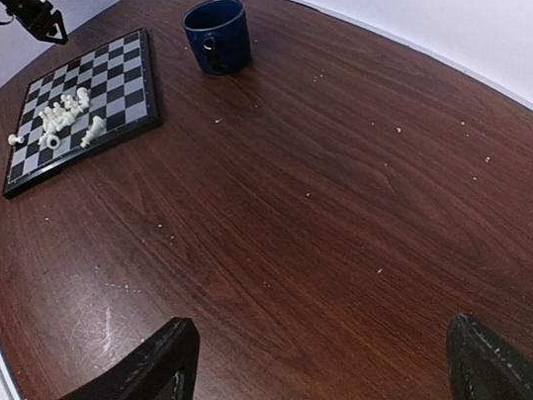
**Question:** How far must I translate sideways so my jaws align with the dark blue mug, in m? Answer in a sentence.
**Answer:** The off-center distance of the dark blue mug from the gripper centerline is 0.132 m to the left.

**Question:** For this image, determine the depth of the dark blue mug. I need it in m. Answer in a sentence.
**Answer:** The photo places the dark blue mug at a depth of 0.395 m.

**Question:** In the wrist-mounted camera's picture, how far above or below the tool's aim does the dark blue mug appear, in m? Answer in a sentence.
**Answer:** In end-effector coordinates, the vertical delta from the gripper's pointing axis to the dark blue mug is 0.082 m up.

